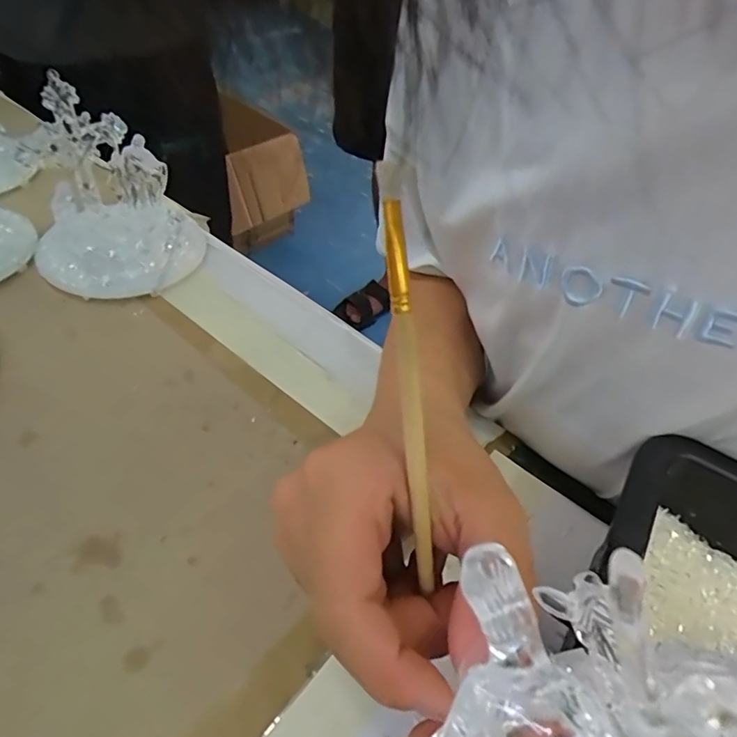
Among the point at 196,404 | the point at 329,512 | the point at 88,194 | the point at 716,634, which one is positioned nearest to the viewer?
the point at 329,512

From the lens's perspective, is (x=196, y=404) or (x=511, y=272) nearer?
(x=511, y=272)

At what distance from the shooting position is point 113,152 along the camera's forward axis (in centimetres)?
39.6

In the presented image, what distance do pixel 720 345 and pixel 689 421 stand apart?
4.2 cm

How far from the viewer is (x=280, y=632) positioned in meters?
0.25

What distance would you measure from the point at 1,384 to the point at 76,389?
0.05 metres

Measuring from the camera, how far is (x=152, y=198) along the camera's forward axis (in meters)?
0.43

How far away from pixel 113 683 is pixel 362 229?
5.721 ft

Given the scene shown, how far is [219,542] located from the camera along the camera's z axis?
0.918ft

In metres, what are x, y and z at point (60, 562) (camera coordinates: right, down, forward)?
(-0.160, 0.101, 0.266)

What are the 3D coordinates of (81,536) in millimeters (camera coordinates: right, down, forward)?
(-154, 90, 274)

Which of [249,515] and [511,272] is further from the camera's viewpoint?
[249,515]

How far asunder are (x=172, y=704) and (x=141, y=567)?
2.66 inches

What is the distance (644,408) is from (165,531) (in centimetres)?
25.3

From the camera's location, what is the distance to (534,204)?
0.22m

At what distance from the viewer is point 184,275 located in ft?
1.39

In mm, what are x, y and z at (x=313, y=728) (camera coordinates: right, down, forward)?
(-24, 160, 228)

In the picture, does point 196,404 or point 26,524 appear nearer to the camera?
point 26,524

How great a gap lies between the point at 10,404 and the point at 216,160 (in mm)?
559

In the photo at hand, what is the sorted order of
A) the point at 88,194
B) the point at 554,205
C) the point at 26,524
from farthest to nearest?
the point at 88,194
the point at 26,524
the point at 554,205

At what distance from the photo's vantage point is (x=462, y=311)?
0.34 metres

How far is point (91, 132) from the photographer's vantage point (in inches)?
15.24

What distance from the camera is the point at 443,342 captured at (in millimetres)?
306
